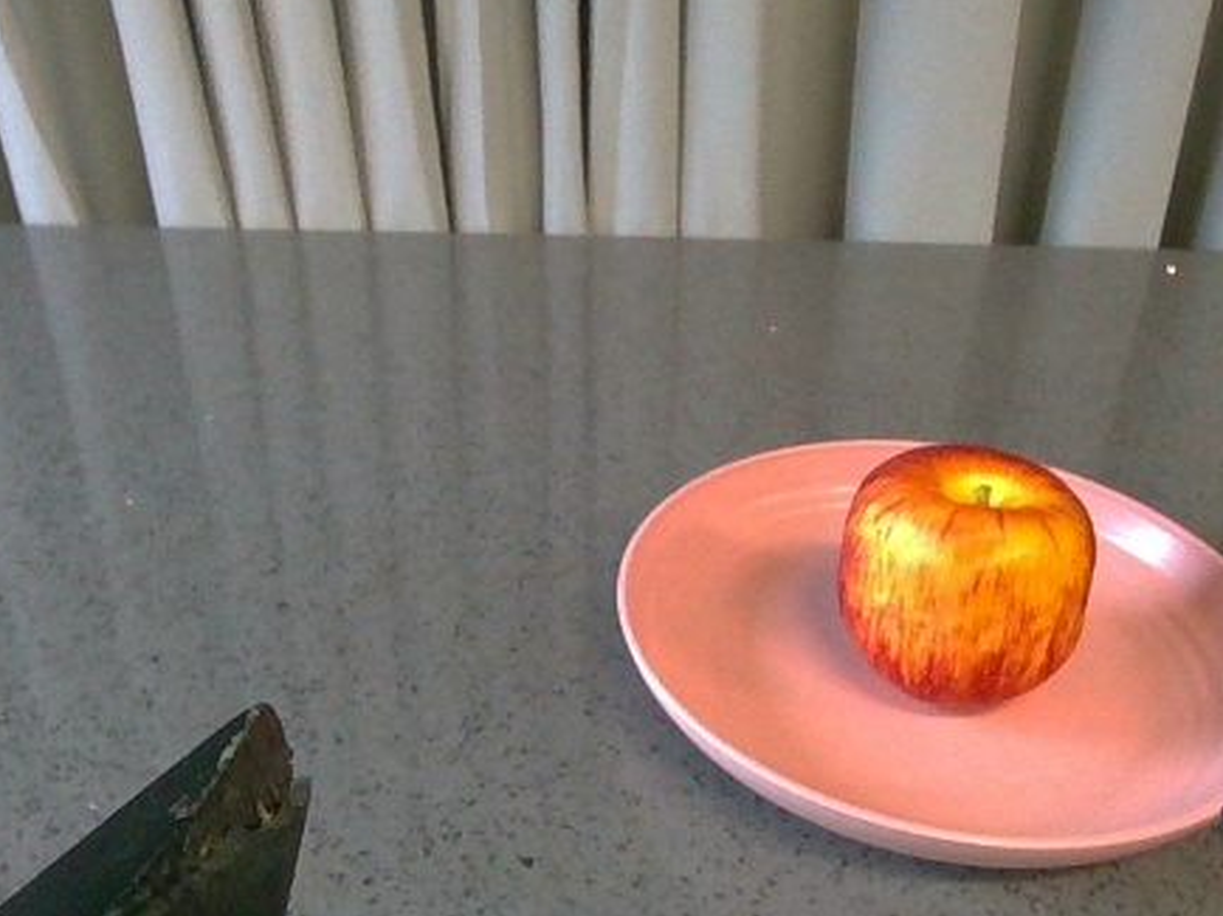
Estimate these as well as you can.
1. Check whether the width of the apple is under 4 centimeters.
No
